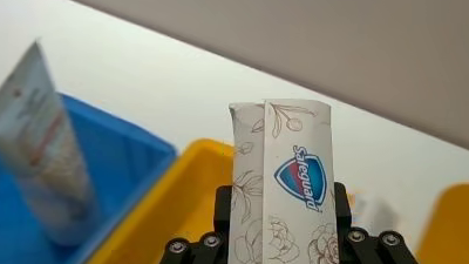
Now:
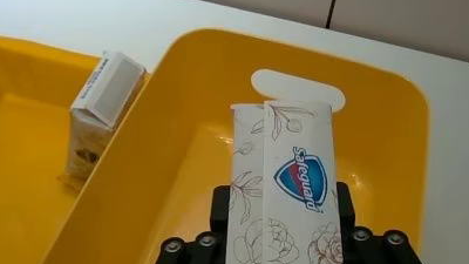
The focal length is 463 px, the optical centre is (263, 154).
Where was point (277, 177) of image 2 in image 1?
moved
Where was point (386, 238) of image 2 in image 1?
on the gripper
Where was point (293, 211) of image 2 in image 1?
moved
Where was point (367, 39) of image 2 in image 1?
out of view
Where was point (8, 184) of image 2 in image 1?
out of view
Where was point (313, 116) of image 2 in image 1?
moved
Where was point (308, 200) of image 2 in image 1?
moved
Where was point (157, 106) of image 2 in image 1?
hidden
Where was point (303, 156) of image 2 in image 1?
moved
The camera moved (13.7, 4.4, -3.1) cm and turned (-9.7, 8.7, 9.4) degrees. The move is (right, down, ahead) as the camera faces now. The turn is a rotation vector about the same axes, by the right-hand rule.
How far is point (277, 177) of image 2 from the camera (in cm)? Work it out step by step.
Same point in image 1: it moved, so can't triangulate
Estimated depth ≈ 15.3 cm
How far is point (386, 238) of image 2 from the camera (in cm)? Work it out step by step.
Same point in image 1: it moves with the camera, so can't triangulate
Estimated depth ≈ 15.2 cm
